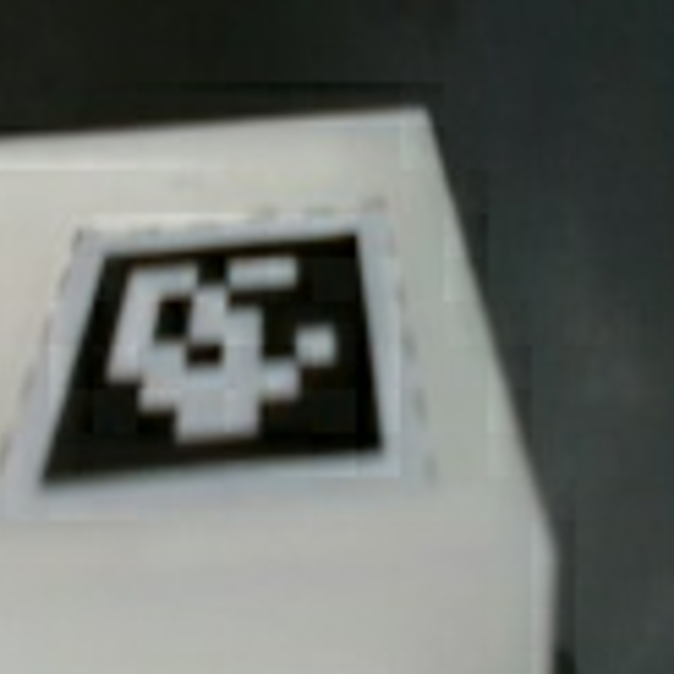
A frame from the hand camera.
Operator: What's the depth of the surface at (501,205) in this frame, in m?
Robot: Approximately 0.138m.
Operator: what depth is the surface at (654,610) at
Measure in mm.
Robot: Close to 158mm.
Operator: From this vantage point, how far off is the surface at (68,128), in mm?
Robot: That's 131mm.
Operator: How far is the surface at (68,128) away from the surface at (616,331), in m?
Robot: Roughly 0.090m in a straight line.
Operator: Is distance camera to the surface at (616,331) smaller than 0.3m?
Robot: Yes
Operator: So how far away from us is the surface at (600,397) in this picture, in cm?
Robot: The depth is 14.7cm.
